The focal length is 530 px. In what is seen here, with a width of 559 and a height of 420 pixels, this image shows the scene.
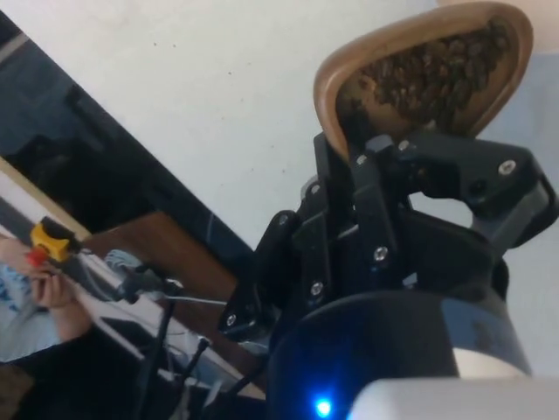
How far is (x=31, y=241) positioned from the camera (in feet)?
4.50

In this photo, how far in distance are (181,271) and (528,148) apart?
74.9 cm

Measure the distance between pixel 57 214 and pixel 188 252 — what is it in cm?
41.5

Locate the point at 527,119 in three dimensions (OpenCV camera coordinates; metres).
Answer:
(0.185, -0.075, 0.402)

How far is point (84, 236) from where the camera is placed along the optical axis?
48.66 inches

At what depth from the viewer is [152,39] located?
20.85 inches

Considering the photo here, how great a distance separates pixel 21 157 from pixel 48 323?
583mm

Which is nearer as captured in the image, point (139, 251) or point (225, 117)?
point (225, 117)

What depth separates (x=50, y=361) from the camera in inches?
123.11

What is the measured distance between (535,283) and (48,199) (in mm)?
1012

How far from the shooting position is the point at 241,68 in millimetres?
502

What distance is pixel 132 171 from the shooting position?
4.621ft

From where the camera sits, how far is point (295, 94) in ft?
1.62

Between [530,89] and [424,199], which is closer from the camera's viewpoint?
[530,89]

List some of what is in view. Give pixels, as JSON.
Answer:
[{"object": "cup", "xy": [429, 71]}]

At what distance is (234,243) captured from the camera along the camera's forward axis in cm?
86.8

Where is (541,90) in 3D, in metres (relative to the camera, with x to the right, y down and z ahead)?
(0.184, -0.091, 0.380)

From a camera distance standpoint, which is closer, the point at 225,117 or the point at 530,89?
the point at 530,89
